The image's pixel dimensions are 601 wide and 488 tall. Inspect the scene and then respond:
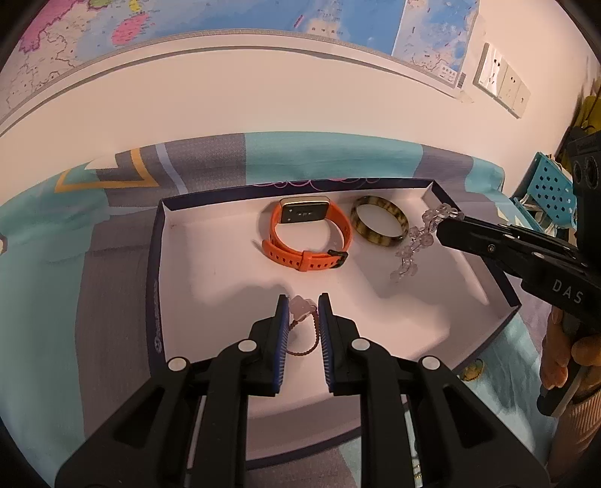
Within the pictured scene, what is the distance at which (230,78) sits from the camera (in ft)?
0.567

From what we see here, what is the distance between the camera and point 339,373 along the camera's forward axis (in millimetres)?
69

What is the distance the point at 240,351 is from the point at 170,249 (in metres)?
0.123

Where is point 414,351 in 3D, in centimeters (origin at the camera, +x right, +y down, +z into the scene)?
(8.3, 8.1, 14.3)

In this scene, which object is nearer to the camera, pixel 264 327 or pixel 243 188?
pixel 264 327

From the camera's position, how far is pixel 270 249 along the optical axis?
0.540ft

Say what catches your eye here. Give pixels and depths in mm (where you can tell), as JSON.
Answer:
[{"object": "perforated turquoise basket", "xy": [552, 188]}, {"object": "patterned cloth", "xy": [331, 158], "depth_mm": 256}]

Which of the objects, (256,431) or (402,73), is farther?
(402,73)

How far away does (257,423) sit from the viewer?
101mm

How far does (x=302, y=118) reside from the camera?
231 millimetres

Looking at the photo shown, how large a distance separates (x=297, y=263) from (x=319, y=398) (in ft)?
0.310

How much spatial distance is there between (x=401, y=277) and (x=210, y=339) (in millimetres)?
156

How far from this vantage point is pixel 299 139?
0.773ft

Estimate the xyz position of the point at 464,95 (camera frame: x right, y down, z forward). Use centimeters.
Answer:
(26.2, -23.7, 24.4)

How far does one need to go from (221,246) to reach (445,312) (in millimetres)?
197

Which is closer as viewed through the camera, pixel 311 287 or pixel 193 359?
pixel 193 359

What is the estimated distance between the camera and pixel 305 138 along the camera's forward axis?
0.780ft

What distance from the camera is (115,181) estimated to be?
0.180m
